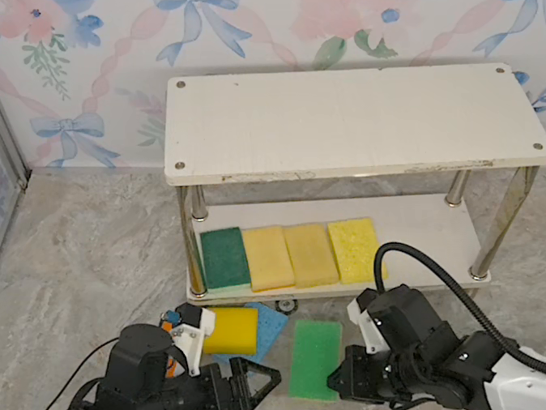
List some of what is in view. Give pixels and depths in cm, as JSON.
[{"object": "yellow sponge", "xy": [271, 266], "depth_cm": 98.4}, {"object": "dark green scouring sponge", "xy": [223, 252], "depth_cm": 99.9}, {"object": "yellow sponge", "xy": [313, 263], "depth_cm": 99.0}]
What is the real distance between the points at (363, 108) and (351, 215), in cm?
28.2
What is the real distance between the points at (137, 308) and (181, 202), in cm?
31.9
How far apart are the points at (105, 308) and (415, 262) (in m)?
0.584
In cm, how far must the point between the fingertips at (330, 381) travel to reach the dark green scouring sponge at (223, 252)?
28.3
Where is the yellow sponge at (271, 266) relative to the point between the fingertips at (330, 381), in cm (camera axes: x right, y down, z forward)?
-8.3, -15.5, 13.5
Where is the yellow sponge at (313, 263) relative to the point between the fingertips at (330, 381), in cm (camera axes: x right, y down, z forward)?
-1.5, -15.8, 14.0
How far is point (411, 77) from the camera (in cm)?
87.3
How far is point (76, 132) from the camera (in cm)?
120.2
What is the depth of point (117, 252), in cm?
111.0
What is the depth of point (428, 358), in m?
0.660
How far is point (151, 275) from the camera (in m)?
1.072
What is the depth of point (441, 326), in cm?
67.5
